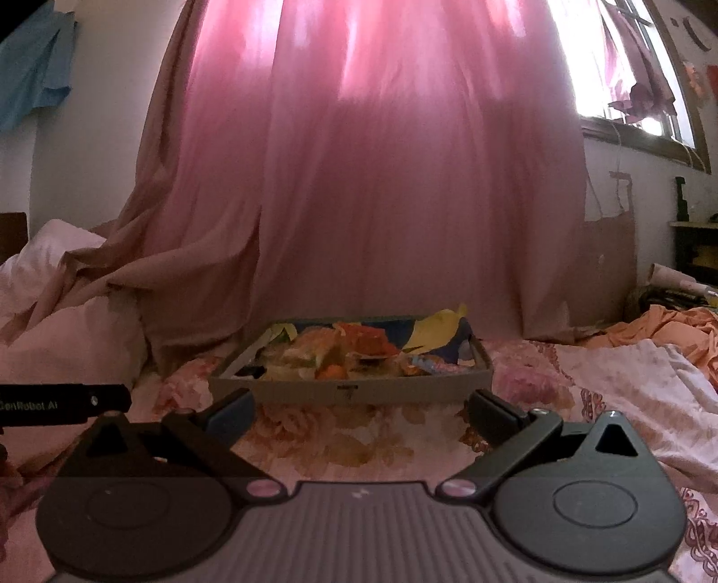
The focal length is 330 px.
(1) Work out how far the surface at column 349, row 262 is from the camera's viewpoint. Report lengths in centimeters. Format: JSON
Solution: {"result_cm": 64.7}
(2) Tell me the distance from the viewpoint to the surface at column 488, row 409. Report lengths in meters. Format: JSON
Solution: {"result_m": 0.107}
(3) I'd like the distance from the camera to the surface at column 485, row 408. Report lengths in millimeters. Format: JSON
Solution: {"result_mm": 108}
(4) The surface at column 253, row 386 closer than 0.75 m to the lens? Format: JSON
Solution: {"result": true}
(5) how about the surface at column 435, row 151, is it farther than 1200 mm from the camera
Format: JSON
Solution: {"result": false}
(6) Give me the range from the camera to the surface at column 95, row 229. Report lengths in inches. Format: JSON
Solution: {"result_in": 29.7}
